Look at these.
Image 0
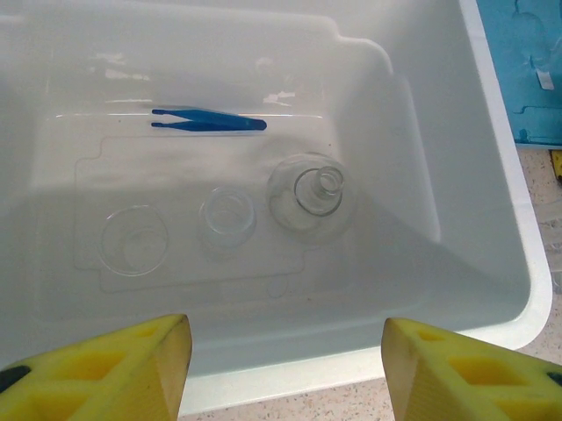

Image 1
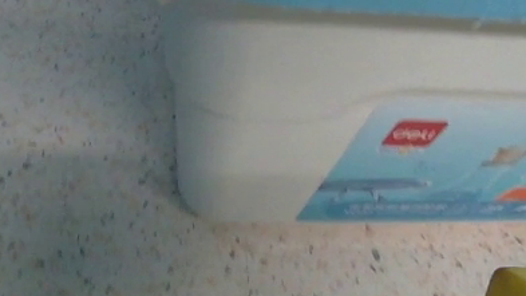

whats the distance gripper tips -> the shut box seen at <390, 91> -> 68 millimetres
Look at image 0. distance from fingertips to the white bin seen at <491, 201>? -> 152 millimetres
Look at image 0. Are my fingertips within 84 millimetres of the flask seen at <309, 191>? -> No
